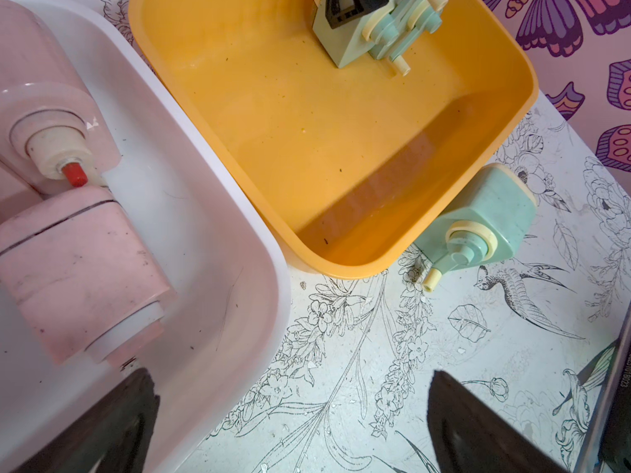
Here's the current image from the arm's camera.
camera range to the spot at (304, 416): 21.1 centimeters.
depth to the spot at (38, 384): 15.7 centimeters.
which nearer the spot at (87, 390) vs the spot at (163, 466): The spot at (163, 466).
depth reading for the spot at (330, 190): 26.4 centimeters.
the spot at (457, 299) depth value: 29.1 centimeters.
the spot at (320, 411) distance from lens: 21.7 centimeters.
